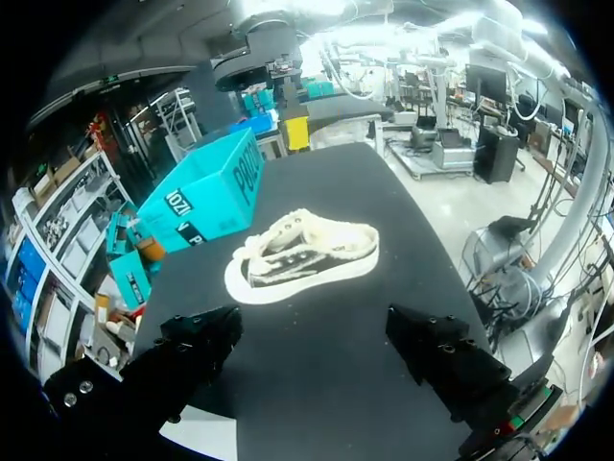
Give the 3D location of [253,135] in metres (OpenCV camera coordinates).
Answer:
(-0.212, -0.359, 0.635)

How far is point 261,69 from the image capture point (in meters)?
0.176

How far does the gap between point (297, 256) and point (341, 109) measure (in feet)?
4.700

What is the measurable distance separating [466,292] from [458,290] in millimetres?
17

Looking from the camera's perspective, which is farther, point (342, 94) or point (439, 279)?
point (342, 94)

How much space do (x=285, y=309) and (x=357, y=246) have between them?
15.3cm

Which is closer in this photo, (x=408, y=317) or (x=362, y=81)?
(x=408, y=317)

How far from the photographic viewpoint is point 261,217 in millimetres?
485

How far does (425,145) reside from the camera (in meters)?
1.878

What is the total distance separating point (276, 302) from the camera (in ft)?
1.034

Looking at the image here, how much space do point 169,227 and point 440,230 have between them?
1.500m

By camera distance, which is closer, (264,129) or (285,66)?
(285,66)

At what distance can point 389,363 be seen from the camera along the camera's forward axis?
0.694 feet

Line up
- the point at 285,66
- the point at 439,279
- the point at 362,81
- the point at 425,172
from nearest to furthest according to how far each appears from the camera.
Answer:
the point at 285,66, the point at 439,279, the point at 425,172, the point at 362,81

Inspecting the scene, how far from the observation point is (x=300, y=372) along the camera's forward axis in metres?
0.229

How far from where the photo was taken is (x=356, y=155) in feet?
2.059

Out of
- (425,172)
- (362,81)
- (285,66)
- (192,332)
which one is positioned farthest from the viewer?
(362,81)

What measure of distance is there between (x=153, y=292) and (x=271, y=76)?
53.0cm

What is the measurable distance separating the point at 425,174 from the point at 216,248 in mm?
1858

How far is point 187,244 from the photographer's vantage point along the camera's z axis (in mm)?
463

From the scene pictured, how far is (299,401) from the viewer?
7.78 inches

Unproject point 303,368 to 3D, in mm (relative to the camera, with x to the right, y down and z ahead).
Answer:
(-13, 176, 232)

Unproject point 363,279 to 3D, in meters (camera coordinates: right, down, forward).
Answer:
(0.079, 0.068, 0.310)
